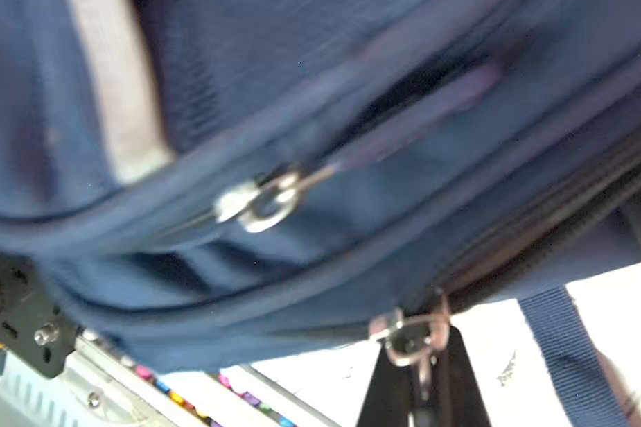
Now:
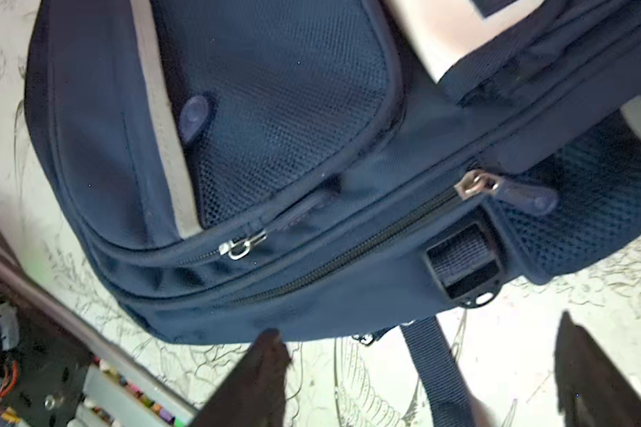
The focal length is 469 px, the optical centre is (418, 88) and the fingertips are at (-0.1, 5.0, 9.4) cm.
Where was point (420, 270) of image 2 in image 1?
[620, 229]
